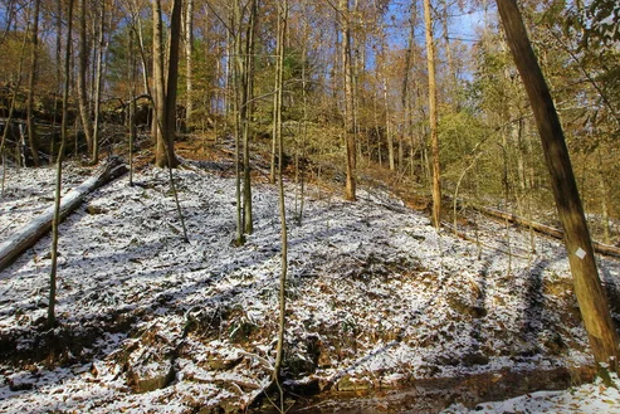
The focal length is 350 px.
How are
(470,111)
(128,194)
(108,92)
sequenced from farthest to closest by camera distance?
(108,92) > (470,111) > (128,194)

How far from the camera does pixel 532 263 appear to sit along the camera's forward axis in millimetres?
9953

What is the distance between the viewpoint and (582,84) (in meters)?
7.49

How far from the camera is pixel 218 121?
1630 centimetres

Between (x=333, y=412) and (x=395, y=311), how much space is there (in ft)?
9.21

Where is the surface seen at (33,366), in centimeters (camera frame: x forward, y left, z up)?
(460, 374, -216)

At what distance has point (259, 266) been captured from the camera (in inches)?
281

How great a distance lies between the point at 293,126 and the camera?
11332 millimetres

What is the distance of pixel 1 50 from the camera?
1044 centimetres

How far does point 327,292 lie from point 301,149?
18.5ft

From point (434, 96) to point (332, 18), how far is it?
5.09 metres

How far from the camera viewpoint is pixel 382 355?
5.85m

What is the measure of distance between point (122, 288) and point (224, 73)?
16.2m

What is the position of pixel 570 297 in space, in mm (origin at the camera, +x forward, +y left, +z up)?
(8431, -6158, -2147)

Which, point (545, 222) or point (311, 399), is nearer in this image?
point (311, 399)

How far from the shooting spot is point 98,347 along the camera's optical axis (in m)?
5.00

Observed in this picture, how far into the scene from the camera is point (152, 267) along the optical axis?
6703 millimetres

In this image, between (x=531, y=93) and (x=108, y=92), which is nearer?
(x=531, y=93)

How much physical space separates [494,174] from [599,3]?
26.3 feet

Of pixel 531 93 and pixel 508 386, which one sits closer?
pixel 531 93

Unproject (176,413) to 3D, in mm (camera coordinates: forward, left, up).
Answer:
(4207, 1635, -2523)

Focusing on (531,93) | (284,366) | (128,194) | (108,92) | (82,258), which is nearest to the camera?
(531,93)

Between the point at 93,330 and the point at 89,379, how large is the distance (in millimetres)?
826
